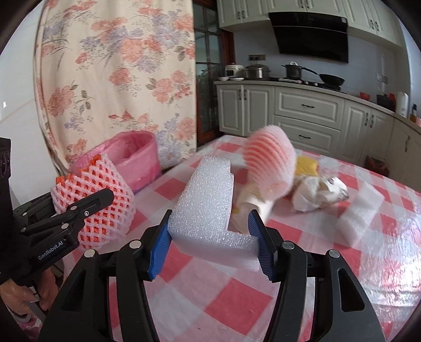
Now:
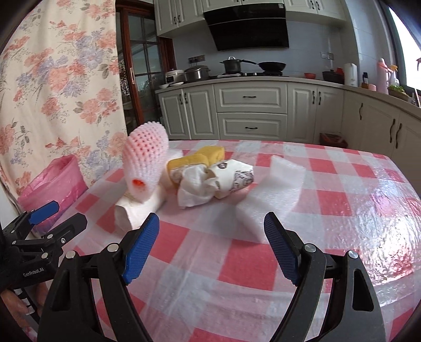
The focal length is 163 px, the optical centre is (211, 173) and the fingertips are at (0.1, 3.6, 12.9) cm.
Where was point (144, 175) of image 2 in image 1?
[286, 180]
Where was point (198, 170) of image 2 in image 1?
[316, 181]
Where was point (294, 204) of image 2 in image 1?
[370, 222]
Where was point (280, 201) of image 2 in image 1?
[367, 218]
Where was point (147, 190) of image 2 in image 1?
[280, 192]
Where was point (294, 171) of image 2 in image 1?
[377, 197]
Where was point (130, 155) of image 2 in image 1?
[272, 156]
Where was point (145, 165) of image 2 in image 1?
[288, 170]
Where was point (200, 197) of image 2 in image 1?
[313, 205]
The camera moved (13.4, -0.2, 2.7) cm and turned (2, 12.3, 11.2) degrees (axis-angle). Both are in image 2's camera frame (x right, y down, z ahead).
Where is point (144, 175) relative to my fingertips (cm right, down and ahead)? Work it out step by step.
In image 1: (286, 180)
Lens distortion: too large to triangulate
Depth ≈ 17.7 cm
Right of the camera ≈ -7.7 cm
Down from the camera ≈ 0.2 cm
From the fingertips = (right, down, depth) - fingertips = (-7.7, 0.2, 17.7) - (0.1, 3.6, 12.9) = (-7.8, -3.4, 4.8) cm
Would the fingertips close on that exact spot? no
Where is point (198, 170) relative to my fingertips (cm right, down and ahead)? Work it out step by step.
In image 1: (316, 181)
Lens distortion: too large to triangulate
Depth ≈ 21.9 cm
Right of the camera = (x - centre x) × depth / focal length = (198 - 211) × 21.9 / 163 = -1.7 cm
Down from the camera = (y - centre y) × depth / focal length = (170 - 173) × 21.9 / 163 = -0.4 cm
From the fingertips = (right, down, depth) - fingertips = (-1.7, -0.4, 21.9) - (0.1, 3.6, 12.9) = (-1.8, -4.0, 9.0) cm
Would the fingertips close on that exact spot? no
